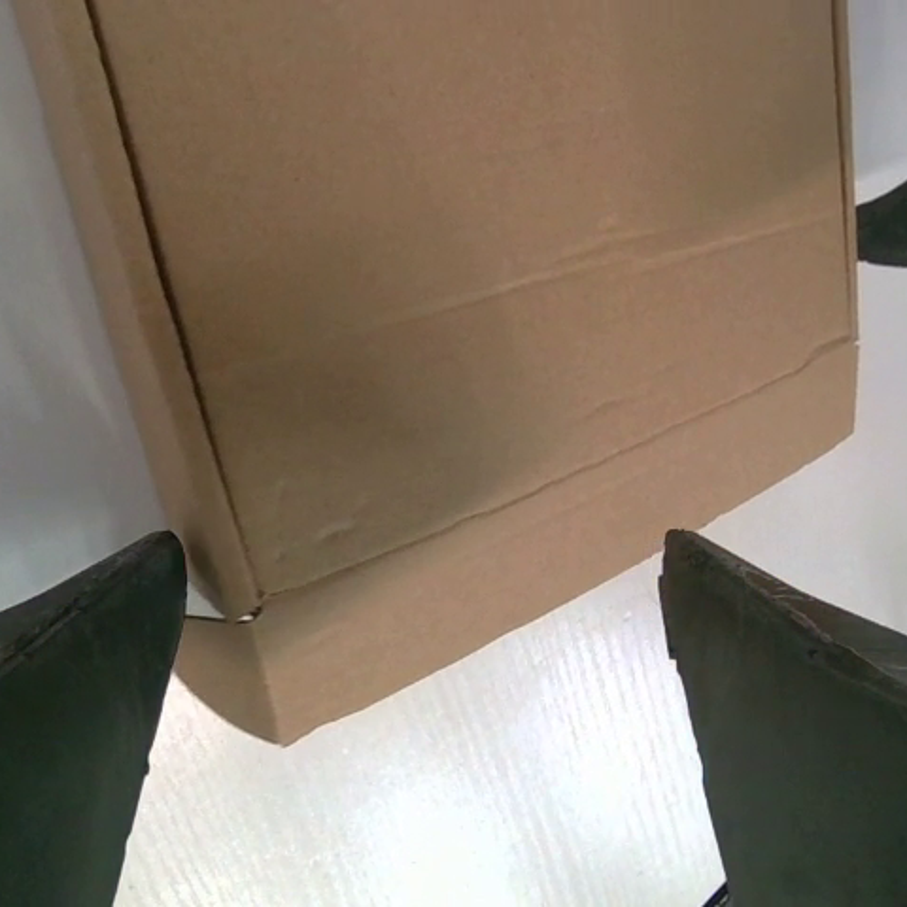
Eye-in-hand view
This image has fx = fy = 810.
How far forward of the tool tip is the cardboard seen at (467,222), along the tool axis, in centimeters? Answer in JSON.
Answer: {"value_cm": 5.2}
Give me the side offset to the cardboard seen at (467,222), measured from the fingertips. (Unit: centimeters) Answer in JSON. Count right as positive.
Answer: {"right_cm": 0.9}
